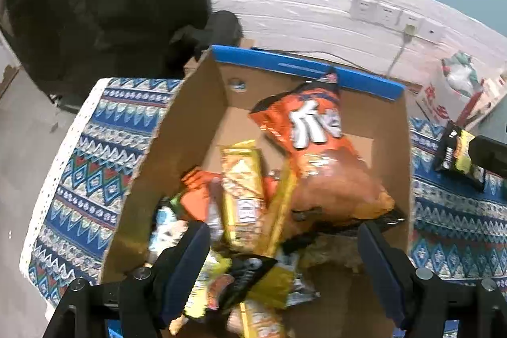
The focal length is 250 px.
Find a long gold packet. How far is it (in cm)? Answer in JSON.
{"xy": [244, 206], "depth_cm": 23.1}
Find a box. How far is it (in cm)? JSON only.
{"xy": [342, 330], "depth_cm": 22.3}
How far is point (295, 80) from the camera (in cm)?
27.0
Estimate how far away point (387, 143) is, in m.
0.264
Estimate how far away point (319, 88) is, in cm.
21.2
